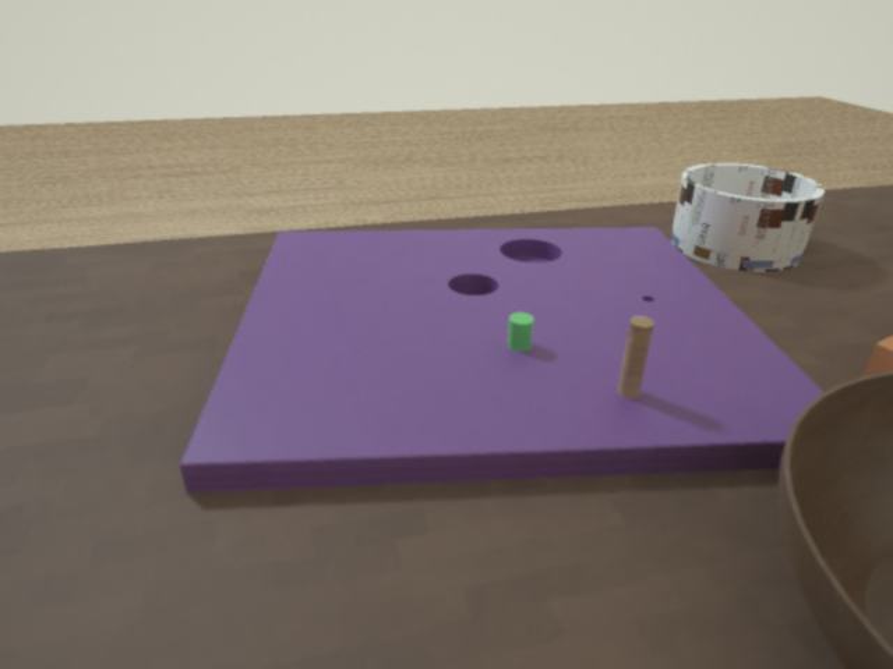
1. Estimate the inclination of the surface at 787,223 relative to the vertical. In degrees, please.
approx. 1°
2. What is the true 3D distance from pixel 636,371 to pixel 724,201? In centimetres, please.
approx. 16.9 cm
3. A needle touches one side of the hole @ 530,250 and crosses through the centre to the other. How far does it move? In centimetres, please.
approx. 3.4 cm
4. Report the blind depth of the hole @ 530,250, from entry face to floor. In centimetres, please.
approx. 1.0 cm
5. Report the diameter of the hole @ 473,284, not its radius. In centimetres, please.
approx. 2.4 cm
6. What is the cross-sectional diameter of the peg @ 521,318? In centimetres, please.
approx. 0.9 cm
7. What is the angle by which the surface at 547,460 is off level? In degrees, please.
approx. 90°
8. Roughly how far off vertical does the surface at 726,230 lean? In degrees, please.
approx. 1°
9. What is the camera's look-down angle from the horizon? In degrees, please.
approx. 30°
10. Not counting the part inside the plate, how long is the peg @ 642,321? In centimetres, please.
approx. 2.9 cm
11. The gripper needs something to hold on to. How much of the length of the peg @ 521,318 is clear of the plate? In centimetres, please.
approx. 1.2 cm
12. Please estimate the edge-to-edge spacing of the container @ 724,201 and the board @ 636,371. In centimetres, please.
approx. 1.2 cm
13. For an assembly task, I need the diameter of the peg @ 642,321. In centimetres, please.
approx. 0.8 cm
